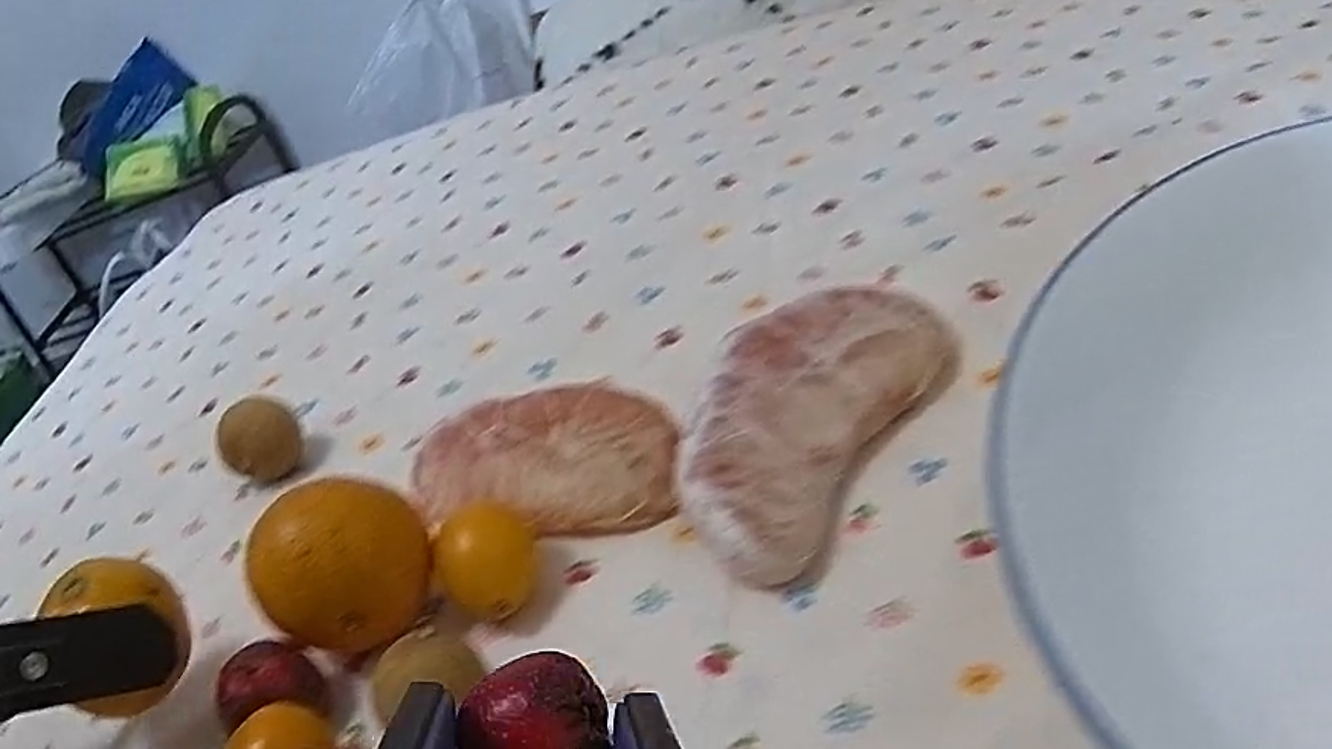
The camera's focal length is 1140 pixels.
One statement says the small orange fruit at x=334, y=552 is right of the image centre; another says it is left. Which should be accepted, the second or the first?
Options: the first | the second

the second

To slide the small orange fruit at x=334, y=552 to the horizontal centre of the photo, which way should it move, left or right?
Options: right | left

right

